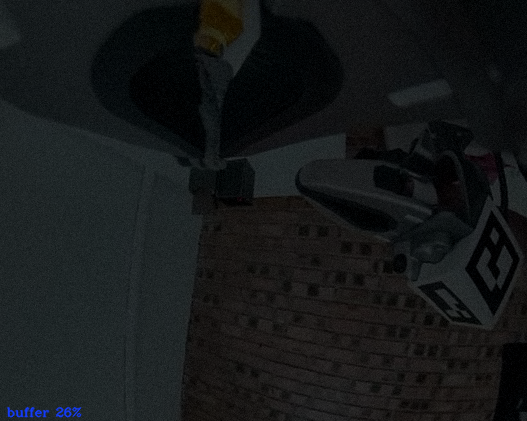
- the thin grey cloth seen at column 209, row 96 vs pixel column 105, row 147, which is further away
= pixel column 105, row 147
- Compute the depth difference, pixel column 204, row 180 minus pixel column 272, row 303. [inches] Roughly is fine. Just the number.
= -9
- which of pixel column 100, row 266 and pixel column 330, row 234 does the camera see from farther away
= pixel column 330, row 234
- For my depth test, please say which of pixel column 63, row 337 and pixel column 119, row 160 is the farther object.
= pixel column 119, row 160
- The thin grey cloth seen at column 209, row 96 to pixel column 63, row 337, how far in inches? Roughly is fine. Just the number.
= 24
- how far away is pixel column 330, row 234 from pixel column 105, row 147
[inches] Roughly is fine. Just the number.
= 33
